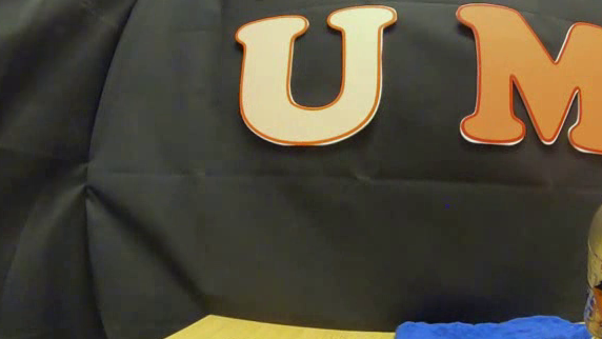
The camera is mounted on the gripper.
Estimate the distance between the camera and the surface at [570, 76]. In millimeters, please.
470 millimeters.
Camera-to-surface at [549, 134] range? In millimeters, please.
488 millimeters.
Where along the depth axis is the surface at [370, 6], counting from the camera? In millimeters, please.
595 millimeters.
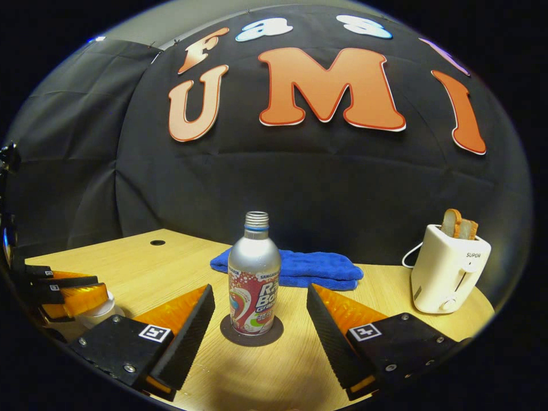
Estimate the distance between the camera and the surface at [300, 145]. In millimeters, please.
429 millimeters.
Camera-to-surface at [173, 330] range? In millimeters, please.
66 millimeters.
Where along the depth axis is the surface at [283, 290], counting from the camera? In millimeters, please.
345 millimeters.
